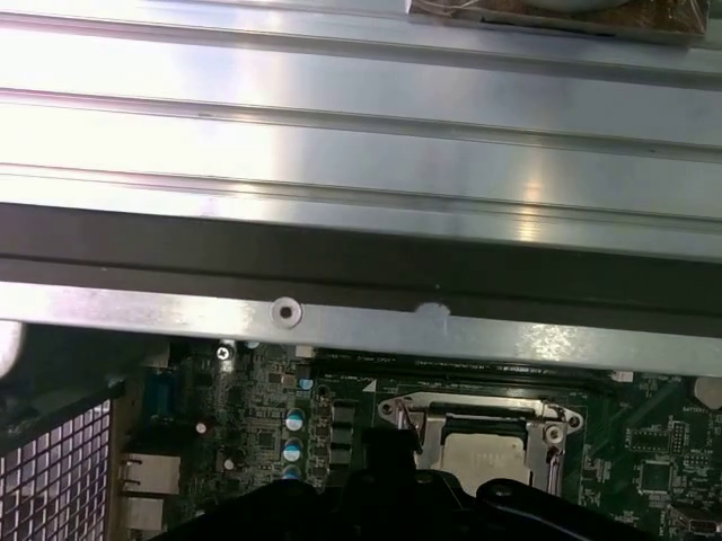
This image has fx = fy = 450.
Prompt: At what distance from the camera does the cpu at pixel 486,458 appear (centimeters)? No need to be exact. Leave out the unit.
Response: 22

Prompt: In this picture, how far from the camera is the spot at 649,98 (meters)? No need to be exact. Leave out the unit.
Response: 0.25

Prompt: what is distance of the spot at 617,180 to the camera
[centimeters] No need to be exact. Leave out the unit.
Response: 25

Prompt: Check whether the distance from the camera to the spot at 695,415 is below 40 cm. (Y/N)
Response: Y

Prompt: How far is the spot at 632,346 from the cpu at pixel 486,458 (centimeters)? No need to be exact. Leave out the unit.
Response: 16

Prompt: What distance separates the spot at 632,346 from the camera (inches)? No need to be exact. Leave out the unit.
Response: 3

